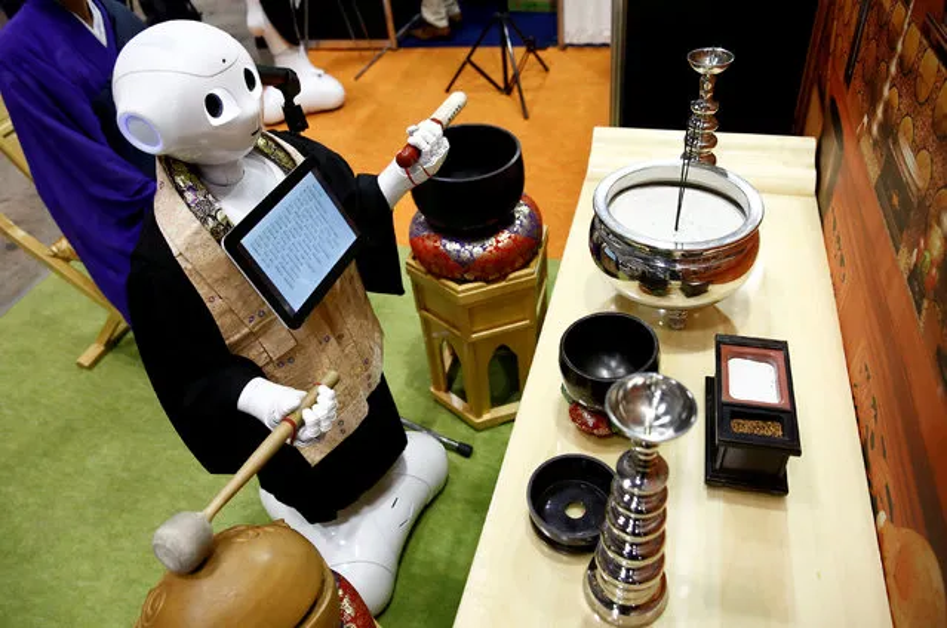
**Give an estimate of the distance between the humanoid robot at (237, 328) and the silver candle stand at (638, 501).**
Best guess: 2.3 ft.

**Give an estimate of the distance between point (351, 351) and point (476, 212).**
Best guess: 1.2 ft.

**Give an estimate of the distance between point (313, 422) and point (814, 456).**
Best guess: 2.3 ft.

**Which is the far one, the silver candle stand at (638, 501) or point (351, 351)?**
Point (351, 351) is farther.

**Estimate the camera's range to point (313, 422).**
4.4 ft, roughly.

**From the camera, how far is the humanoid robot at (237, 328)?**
Estimated at 4.8 ft.

